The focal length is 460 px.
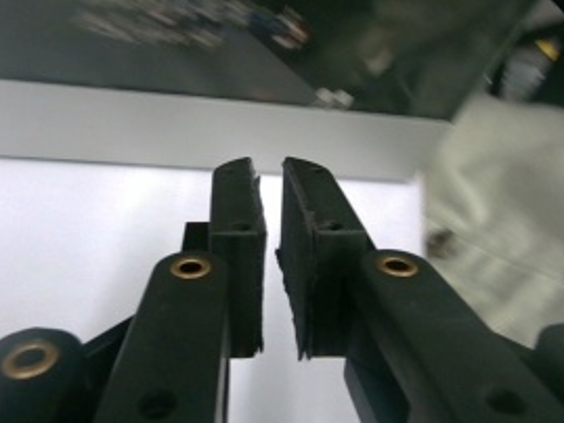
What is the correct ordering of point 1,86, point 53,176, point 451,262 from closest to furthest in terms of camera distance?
point 1,86
point 53,176
point 451,262

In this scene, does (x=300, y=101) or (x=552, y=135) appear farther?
(x=552, y=135)

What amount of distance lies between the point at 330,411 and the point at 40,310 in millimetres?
88

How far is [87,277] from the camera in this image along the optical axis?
0.421 ft

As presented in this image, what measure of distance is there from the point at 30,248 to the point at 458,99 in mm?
139

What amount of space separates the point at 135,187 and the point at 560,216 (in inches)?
6.68

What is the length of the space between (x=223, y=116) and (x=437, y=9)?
2.54 inches

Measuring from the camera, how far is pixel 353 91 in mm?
139

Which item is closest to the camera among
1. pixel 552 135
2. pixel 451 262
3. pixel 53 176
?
pixel 53 176

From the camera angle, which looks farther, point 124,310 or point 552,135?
point 552,135

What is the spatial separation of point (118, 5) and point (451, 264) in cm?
16.1

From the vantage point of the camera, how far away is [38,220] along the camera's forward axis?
131mm

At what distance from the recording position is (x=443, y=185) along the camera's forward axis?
0.223 m

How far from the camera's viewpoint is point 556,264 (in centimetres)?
18.8

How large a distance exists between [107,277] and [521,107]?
21.5cm

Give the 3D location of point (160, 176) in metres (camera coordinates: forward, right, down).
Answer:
(0.149, -0.041, -0.012)

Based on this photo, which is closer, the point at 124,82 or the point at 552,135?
the point at 124,82

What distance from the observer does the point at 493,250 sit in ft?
0.652

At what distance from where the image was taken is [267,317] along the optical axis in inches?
5.41

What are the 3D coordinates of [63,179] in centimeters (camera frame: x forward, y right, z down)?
(13.9, -6.9, -1.0)

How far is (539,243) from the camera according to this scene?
0.637 feet

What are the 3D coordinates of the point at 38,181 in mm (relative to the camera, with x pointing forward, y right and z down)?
(136, -76, -10)

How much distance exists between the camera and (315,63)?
13.0cm
